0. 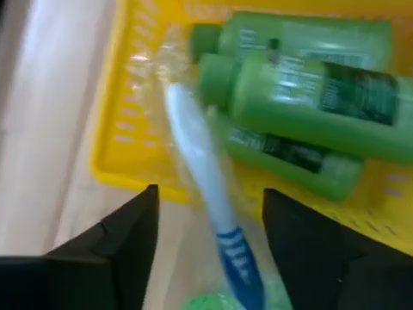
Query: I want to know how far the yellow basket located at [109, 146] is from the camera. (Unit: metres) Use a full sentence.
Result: The image puts the yellow basket located at [109, 146] at a depth of 0.130 m.
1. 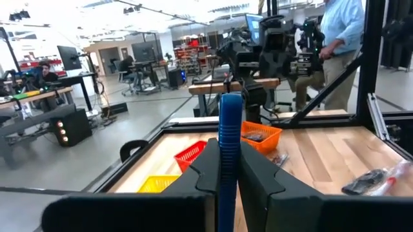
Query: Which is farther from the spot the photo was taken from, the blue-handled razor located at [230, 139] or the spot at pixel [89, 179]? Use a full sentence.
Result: Of the blue-handled razor located at [230, 139] and the spot at pixel [89, 179], the camera is farther from the spot at pixel [89, 179].
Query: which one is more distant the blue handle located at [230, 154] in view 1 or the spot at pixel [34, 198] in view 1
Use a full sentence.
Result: Of the blue handle located at [230, 154] in view 1 and the spot at pixel [34, 198] in view 1, the more distant from the viewpoint is the spot at pixel [34, 198] in view 1.
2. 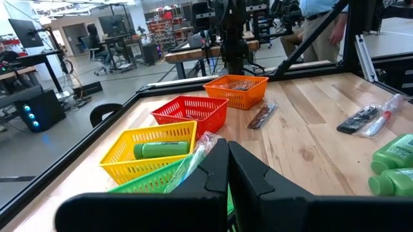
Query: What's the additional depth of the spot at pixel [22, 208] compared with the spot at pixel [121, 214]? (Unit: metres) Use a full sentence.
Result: The front-to-back separation from the spot at pixel [121, 214] back to the spot at pixel [22, 208] is 0.341 m.
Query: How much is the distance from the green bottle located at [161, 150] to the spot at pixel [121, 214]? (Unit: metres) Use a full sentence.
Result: From the green bottle located at [161, 150] to the spot at pixel [121, 214] it is 0.358 m.
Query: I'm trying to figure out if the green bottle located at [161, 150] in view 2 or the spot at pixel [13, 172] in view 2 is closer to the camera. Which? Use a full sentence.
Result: Comparing the green bottle located at [161, 150] in view 2 with the spot at pixel [13, 172] in view 2, the nearer to the camera is the green bottle located at [161, 150] in view 2.
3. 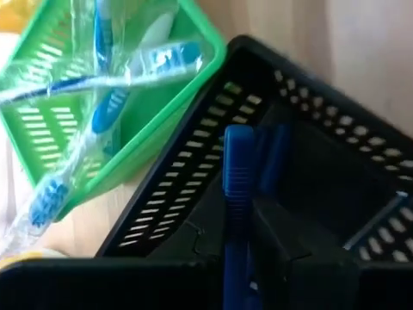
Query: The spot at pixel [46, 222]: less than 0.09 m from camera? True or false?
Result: false
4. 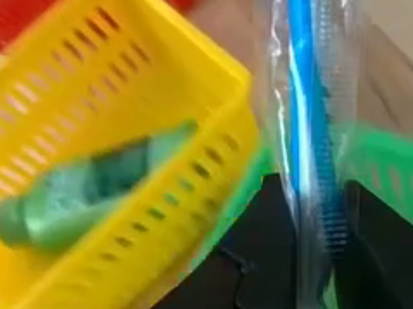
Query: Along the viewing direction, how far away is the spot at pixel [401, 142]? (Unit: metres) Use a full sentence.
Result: The spot at pixel [401, 142] lies at roughly 0.147 m from the camera.
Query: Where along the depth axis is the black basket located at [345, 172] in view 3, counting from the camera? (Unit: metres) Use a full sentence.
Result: The distance from the camera to the black basket located at [345, 172] in view 3 comes out to 0.159 m.
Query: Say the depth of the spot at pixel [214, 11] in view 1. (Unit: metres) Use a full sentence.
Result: The spot at pixel [214, 11] in view 1 sits 5.016 m from the camera.
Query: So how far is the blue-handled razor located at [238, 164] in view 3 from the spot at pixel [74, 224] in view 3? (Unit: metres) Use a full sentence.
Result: In the real scene, the blue-handled razor located at [238, 164] in view 3 and the spot at pixel [74, 224] in view 3 are separated by 0.235 m, point to point.
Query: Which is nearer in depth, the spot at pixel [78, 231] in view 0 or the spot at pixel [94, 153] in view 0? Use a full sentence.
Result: The nearer to the camera, of the spot at pixel [78, 231] in view 0 and the spot at pixel [94, 153] in view 0, is the spot at pixel [94, 153] in view 0.
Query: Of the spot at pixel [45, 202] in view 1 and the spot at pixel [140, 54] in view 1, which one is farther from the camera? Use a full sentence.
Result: When the spot at pixel [140, 54] in view 1 and the spot at pixel [45, 202] in view 1 are compared by camera distance, the farther is the spot at pixel [140, 54] in view 1.
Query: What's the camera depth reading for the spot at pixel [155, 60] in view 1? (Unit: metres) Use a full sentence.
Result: The distance from the camera to the spot at pixel [155, 60] in view 1 is 5.118 m.
